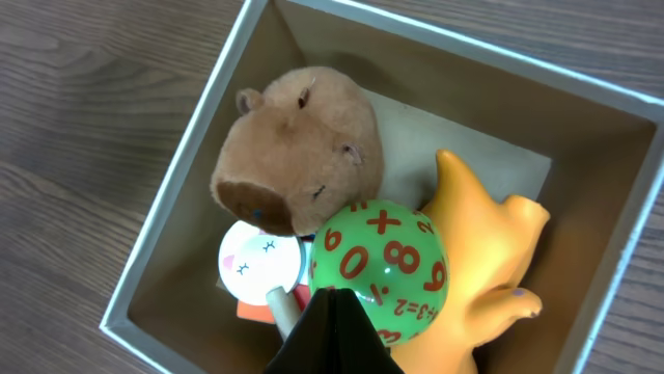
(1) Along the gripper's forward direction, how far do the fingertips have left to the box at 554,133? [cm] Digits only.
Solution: 10.6
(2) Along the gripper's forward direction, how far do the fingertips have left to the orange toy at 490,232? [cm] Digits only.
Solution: 7.2
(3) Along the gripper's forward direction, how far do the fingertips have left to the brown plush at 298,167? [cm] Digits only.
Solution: 6.1
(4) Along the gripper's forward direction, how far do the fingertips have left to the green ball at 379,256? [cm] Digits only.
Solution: 3.5
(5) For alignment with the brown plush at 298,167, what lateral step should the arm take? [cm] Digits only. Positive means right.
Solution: -1.3
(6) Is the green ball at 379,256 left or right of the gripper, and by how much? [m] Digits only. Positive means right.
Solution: 0.019
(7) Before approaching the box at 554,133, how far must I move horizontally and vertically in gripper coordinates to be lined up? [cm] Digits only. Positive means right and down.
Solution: (12.2, -2.1)
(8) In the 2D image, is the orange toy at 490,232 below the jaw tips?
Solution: no
